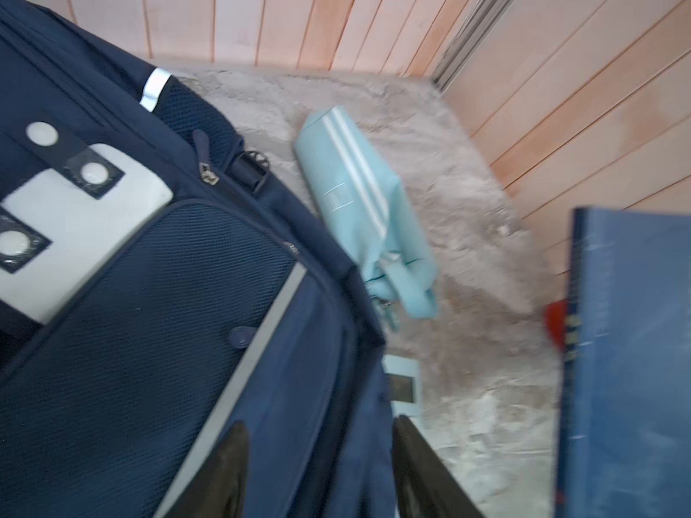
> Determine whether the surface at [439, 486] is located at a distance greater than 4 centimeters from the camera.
yes
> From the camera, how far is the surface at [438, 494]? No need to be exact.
6 centimeters
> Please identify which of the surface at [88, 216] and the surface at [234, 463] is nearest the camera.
the surface at [234, 463]
